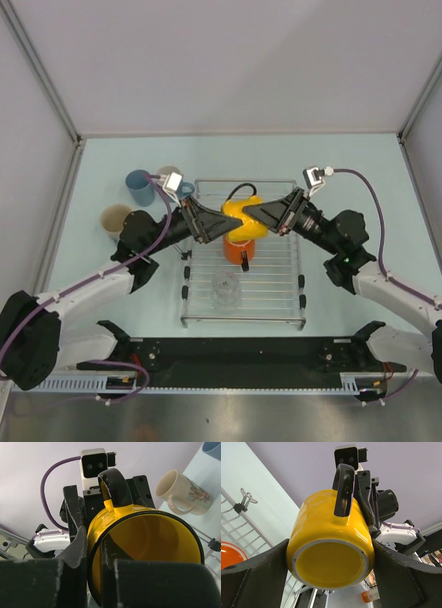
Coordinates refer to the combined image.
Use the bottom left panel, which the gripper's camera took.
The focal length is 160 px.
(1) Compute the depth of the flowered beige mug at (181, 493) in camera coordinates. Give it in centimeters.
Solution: Approximately 42.3 centimeters.
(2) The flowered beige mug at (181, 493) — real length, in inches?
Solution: About 6.2 inches, I think.
